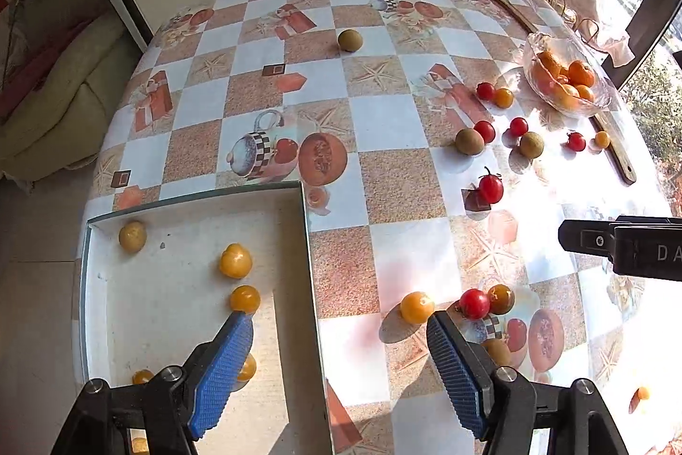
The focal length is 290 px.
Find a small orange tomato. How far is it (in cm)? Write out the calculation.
Position in the image: (245, 297)
Edges: (230, 294), (260, 302)
Size in pixels = sqrt((260 - 230)^2 + (302 - 294)^2) = 31 px
Physical size ≈ 2.1 cm
Depth = focal length * physical size / size in pixels = 290 * 2.1 / 31 = 19.6 cm
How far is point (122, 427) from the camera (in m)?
0.05
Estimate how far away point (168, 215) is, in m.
0.21
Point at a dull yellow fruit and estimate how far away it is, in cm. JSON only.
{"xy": [131, 237], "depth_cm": 20.3}
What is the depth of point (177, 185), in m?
0.24
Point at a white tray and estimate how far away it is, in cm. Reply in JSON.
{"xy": [152, 304], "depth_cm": 20.6}
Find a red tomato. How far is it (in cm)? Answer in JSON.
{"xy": [474, 302], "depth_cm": 18.4}
